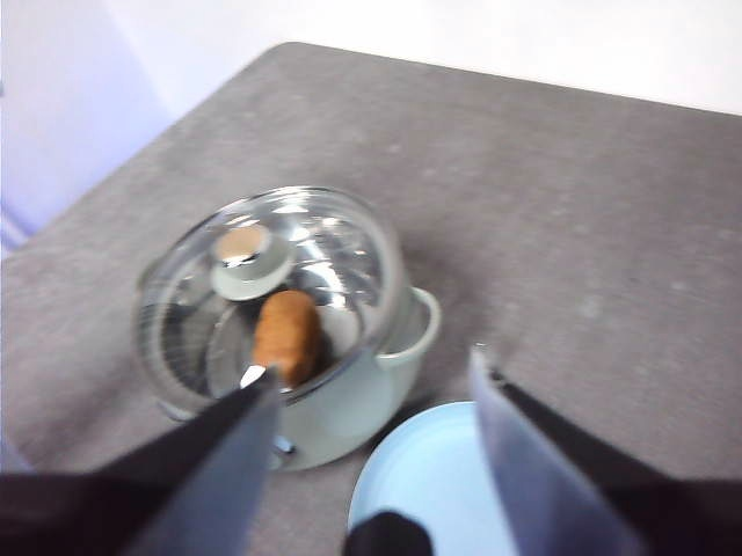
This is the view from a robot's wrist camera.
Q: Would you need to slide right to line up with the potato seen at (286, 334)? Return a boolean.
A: false
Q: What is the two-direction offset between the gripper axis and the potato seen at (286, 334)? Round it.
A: left 8 centimetres / down 14 centimetres
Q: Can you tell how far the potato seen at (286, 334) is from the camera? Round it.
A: ~46 centimetres
